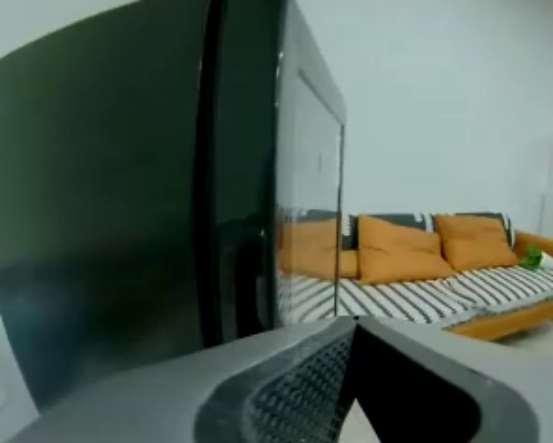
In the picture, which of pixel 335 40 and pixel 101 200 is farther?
pixel 335 40

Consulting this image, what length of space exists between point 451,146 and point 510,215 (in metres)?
0.745

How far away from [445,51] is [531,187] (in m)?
1.221

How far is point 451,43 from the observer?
1302 mm

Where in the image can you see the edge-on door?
(311, 200)

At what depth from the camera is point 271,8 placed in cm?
13.4

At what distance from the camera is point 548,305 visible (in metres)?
1.000

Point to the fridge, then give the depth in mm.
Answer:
[109, 210], 195 mm

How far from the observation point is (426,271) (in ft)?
4.124

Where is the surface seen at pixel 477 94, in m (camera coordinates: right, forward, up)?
(1.272, 1.377, 0.809)

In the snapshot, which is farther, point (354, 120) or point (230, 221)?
point (354, 120)

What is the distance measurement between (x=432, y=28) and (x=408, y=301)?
1.595 metres

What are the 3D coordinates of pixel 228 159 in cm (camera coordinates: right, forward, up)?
(-2.7, 15.9, 3.4)

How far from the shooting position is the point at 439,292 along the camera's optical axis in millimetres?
1122

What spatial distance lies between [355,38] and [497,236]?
1.498 meters

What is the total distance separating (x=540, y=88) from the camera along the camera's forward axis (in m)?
1.340

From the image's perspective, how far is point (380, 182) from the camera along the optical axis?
59.52 inches

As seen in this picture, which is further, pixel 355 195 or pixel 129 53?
pixel 355 195

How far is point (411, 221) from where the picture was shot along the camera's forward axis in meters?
1.492
